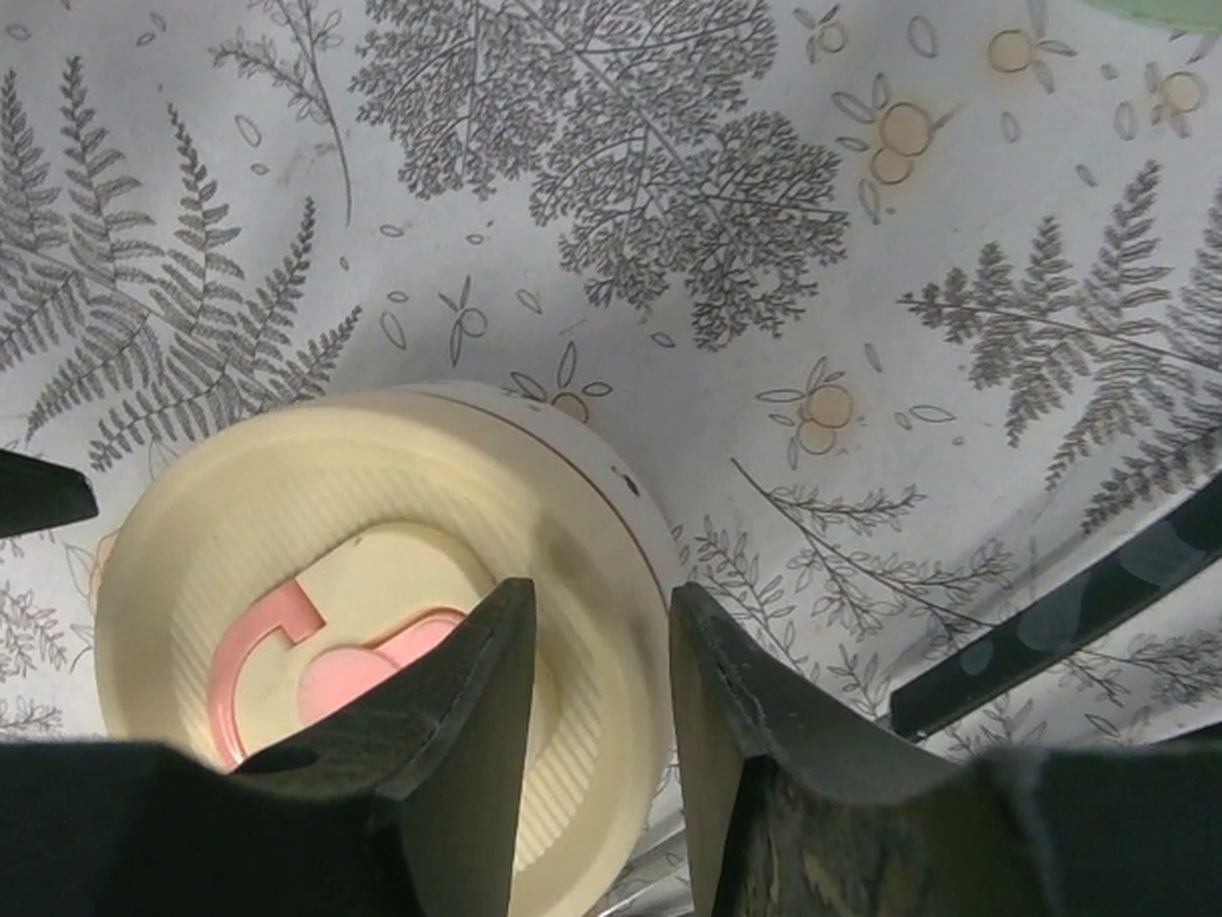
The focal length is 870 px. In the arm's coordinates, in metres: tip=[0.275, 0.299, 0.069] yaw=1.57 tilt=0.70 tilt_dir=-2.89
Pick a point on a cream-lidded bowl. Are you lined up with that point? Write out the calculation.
Cream-lidded bowl: at (451, 463)
Spot straight below the gripper: (601, 598)
Offset right in the image ≈ -0.026 m
Offset up in the image ≈ 0.023 m
Image right, in the arm's axes = (cos(yaw), sin(yaw)) = (cos(1.57), sin(1.57)) = (0.001, 1.000)
Image up, in the arm's axes = (-sin(yaw), cos(yaw)) = (-1.000, 0.001)
Move = offset right · image right + offset up · image up = -0.026 · (0.001, 1.000) + 0.023 · (-1.000, 0.001) = (-0.023, -0.026) m
New position = tip + move = (0.275, 0.299) + (-0.023, -0.026) = (0.252, 0.273) m
Distance to move = √((-0.023)² + (-0.026)²) = 0.035 m
Lined up (within 0.02 m)? 0.035 ≥ 0.02, so no
